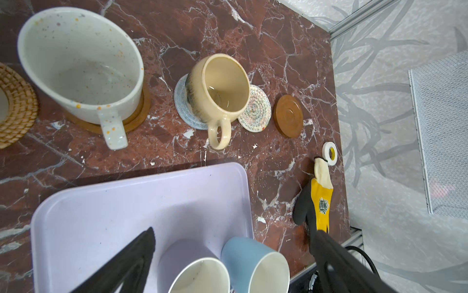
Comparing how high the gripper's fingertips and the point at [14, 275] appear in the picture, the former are higher.
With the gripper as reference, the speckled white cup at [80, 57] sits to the left.
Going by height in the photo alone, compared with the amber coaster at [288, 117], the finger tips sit lower.
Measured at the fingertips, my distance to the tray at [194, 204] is 219 millimetres.
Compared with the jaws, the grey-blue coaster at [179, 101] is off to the left.
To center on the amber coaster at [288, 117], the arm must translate right.
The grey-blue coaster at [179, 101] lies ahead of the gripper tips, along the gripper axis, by 238 millimetres.
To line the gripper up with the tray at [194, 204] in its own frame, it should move 68 millimetres to the left and 133 millimetres down.
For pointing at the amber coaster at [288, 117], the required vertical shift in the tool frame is down.
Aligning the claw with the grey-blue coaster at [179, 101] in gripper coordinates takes 93 millimetres to the left and 22 millimetres up.
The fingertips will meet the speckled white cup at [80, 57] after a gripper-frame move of 187 millimetres to the left, 88 millimetres up and 169 millimetres forward.
